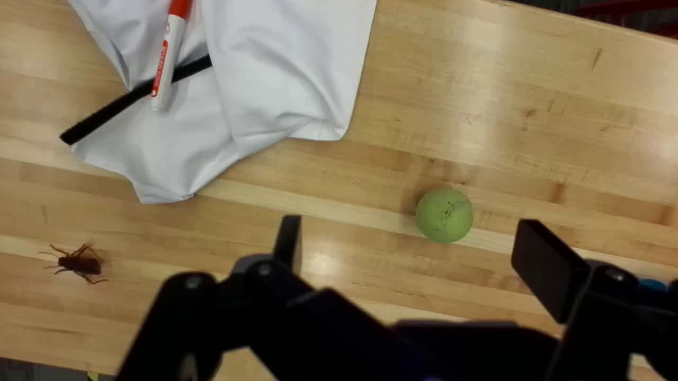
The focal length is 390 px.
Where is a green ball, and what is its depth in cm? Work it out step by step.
Pixel: (444, 215)
Edges: (415, 215), (473, 215)
Apparent size = 473 - 415 = 58 px
True size ≈ 6.5 cm
Distance = focal length × true size / apparent size = 390 × 6.5 / 58 = 43.7 cm
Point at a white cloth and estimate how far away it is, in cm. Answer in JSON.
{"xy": [286, 63], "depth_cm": 40.4}
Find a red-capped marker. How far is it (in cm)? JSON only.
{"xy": [167, 61], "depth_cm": 40.1}
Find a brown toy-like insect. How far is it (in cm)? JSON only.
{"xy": [80, 264], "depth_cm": 48.8}
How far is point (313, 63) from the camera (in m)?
0.407
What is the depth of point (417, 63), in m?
0.434
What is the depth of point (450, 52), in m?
0.431
